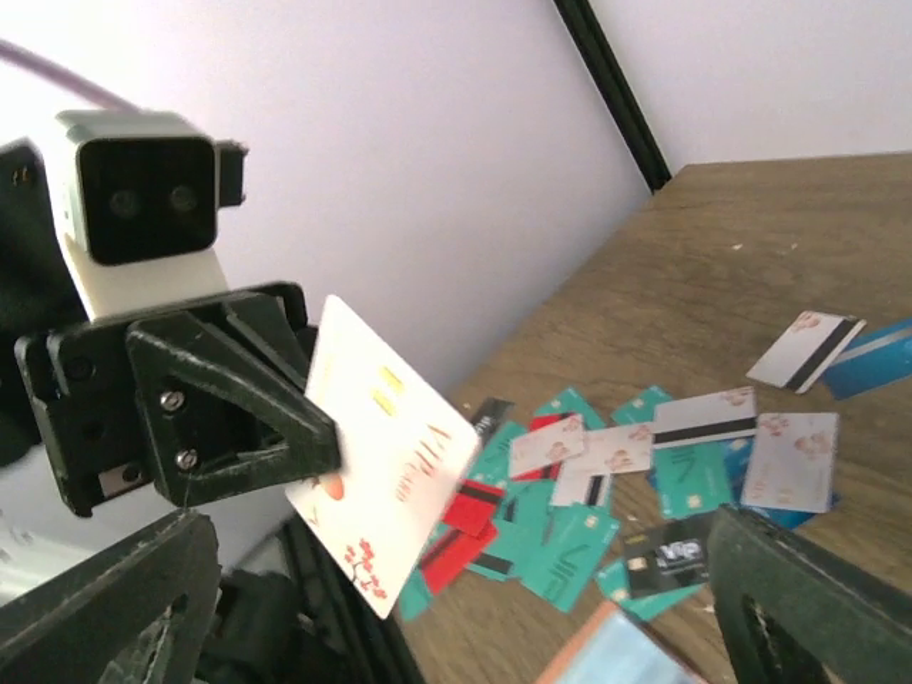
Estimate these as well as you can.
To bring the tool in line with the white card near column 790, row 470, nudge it right.
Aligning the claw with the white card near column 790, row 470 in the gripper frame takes 0.242 m to the right and 0.185 m down.
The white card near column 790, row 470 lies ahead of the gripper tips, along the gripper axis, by 0.257 m.
